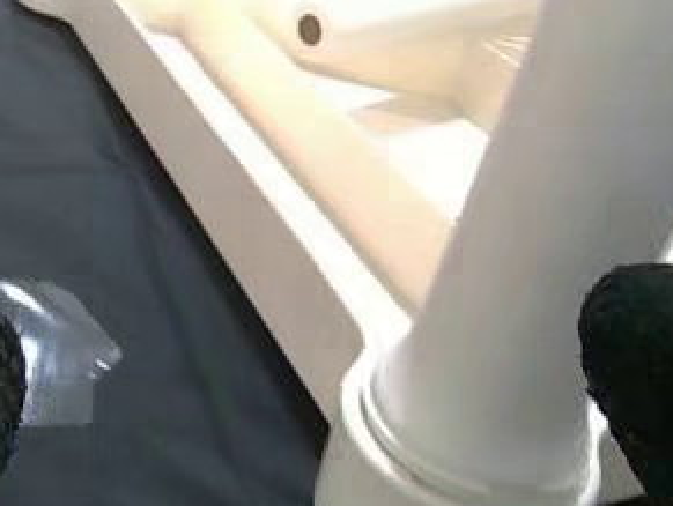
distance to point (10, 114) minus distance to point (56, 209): 4.6 cm
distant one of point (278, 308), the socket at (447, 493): Point (278, 308)
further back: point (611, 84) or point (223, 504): Point (223, 504)
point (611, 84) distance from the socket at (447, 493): 8.2 cm
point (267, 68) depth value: 33.3 cm
